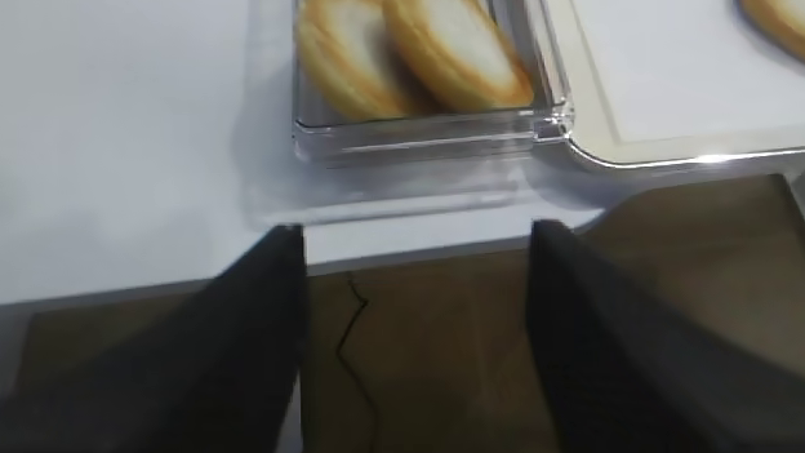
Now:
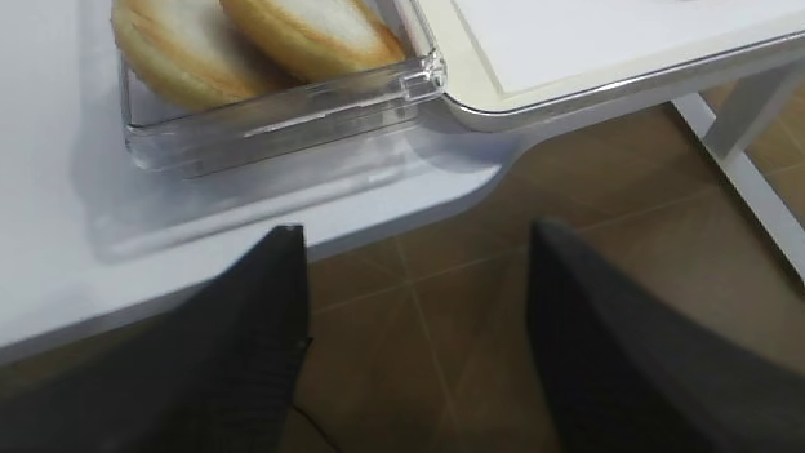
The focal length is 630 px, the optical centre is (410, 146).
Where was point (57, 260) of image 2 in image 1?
[213, 217]
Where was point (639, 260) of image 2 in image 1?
[698, 289]
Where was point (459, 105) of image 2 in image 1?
[579, 150]
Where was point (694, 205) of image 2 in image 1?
[767, 247]
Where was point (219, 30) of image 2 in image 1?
[379, 46]
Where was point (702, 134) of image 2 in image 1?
[791, 177]
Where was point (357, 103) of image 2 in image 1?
[490, 136]
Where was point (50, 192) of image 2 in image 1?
[213, 157]
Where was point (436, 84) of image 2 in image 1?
[562, 129]
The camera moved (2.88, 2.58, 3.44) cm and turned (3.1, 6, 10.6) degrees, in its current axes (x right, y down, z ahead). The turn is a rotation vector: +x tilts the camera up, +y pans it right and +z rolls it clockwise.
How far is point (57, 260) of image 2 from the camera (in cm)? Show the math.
In image 1: (213, 217)
Lens distortion: small
With the camera's turn undone = (213, 217) rotated by (-3.1, -6, -10.6) degrees = (157, 298)
Disparity in x = 157 - 57 = 100 px
Pixels from centre = 157 - 410 = -253 px
Depth = (focal length * move right - pixels from centre * move ahead) / disparity = (630 * 2.88 - (-253) * 3.44) / 100 = (1814.4 - (-870.32)) / 100 = 2684.72 / 100 = 26.8 cm
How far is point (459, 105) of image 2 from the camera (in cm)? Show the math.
In image 1: (579, 150)
Lens distortion: small
With the camera's turn undone = (579, 150) rotated by (-3.1, -6, -10.6) degrees = (511, 159)
Disparity in y = 159 - 105 = 54 px
Pixels from centre = 159 - 146 = 13 px
Depth = (focal length * move down - pixels from centre * move ahead) / disparity = (630 * 2.58 - 13 * 3.44) / 54 = (1625.4 - 44.72) / 54 = 1580.68 / 54 = 29.3 cm
